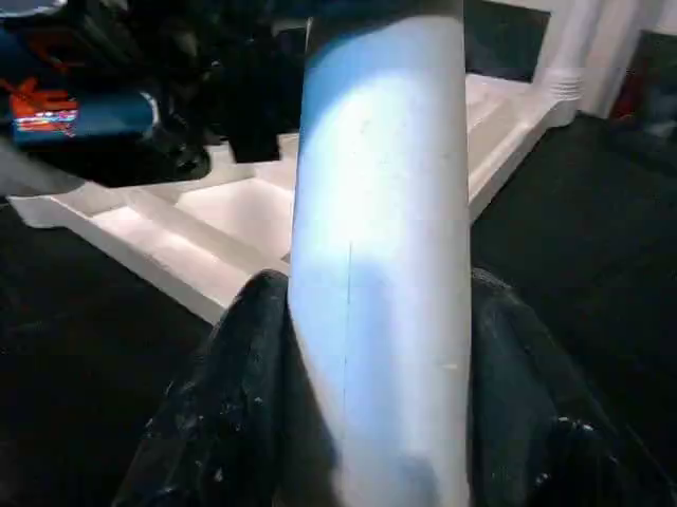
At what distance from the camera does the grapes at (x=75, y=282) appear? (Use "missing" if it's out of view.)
missing

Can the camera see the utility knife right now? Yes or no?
No.

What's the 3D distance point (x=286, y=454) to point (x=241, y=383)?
1.0 inches.

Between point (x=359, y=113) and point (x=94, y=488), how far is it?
8.6 inches.

